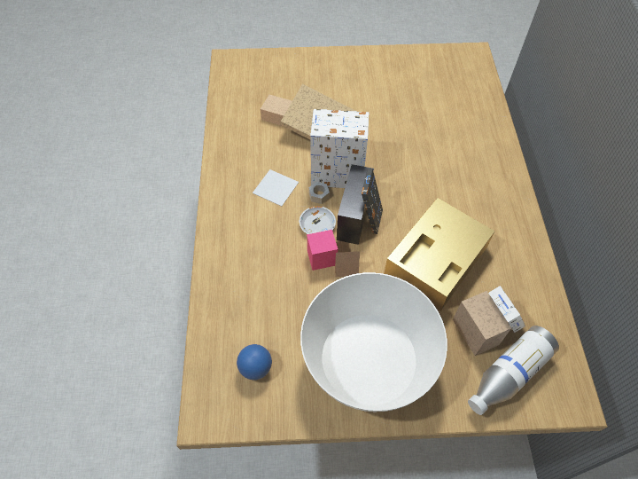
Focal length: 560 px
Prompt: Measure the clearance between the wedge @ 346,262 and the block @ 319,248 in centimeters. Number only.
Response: 0.9

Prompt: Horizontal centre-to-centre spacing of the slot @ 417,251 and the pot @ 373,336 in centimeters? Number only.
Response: 20.8

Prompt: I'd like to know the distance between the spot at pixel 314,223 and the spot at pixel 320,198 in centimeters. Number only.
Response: 5.6

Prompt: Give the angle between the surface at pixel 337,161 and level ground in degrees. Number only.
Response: 90

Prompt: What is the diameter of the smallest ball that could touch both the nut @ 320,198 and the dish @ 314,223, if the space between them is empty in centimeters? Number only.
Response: 1.7

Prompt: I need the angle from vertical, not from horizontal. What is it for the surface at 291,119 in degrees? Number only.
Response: 74

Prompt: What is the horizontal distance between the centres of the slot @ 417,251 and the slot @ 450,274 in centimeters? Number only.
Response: 7.2

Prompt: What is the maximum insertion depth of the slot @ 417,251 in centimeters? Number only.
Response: 2.3

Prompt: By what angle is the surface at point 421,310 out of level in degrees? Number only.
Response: 73

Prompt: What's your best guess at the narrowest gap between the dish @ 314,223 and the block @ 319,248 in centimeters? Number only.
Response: 1.8

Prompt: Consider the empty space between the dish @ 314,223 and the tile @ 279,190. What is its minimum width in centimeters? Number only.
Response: 5.2

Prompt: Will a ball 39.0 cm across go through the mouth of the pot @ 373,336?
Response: No.

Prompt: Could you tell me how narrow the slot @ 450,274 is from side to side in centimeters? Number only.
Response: 2.3

